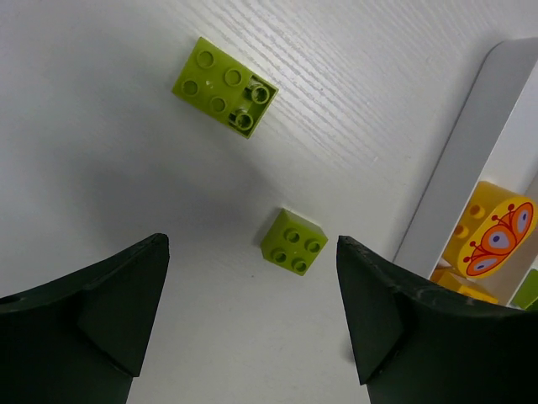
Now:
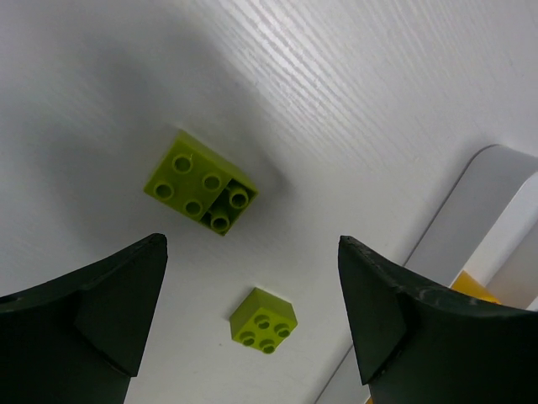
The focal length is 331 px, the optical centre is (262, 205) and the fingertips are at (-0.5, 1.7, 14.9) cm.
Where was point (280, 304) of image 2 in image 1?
[308, 225]
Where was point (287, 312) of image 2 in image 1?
[317, 232]
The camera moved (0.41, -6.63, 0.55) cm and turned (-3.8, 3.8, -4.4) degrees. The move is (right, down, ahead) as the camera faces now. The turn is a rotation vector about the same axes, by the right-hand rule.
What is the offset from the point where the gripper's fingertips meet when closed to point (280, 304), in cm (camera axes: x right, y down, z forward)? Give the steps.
Match in image 1: (308, 225)
Lens distortion: small
Without the rotation = (308, 225) rotated by (3.8, -3.8, 4.4) degrees = (285, 206)
Parallax in y = 206 - 304 = -98 px
Pixels from centre = 206 - 205 = 1 px
Depth = (focal length * move down - pixels from centre * move ahead) / parallax = (331 * (-6.63) - 1 * 0.55) / (-98) = (-2194.53 - 0.55) / (-98) = -2195.08 / (-98) = 22.4 cm
Right of the camera = (x - centre x) * depth / focal length = (280 - 262) * 22.4 / 331 = 1.2 cm
Down from the camera = (y - centre y) * depth / focal length = (304 - 205) * 22.4 / 331 = 6.7 cm
From the fingertips = (right, down, depth) - fingertips = (1.2, 6.7, 22.4) - (-0.5, 1.7, 14.9) = (1.7, 5.0, 7.5) cm
Would closing now pinch that exact spot? no
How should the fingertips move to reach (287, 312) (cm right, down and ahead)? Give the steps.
Match in image 1: (317, 232)
Lens distortion: small
Without the rotation = (317, 232) rotated by (3.8, -3.8, 4.4) degrees = (293, 213)
Parallax in y = 213 - 312 = -99 px
Pixels from centre = 213 - 205 = 8 px
Depth = (focal length * move down - pixels from centre * move ahead) / parallax = (331 * (-6.63) - 8 * 0.55) / (-99) = (-2194.53 - 4.4) / (-99) = -2198.93 / (-99) = 22.2 cm
Right of the camera = (x - centre x) * depth / focal length = (287 - 262) * 22.2 / 331 = 1.7 cm
Down from the camera = (y - centre y) * depth / focal length = (312 - 205) * 22.2 / 331 = 7.2 cm
From the fingertips = (right, down, depth) - fingertips = (1.7, 7.2, 22.2) - (-0.5, 1.7, 14.9) = (2.2, 5.5, 7.3) cm
Would closing now pinch that exact spot? no
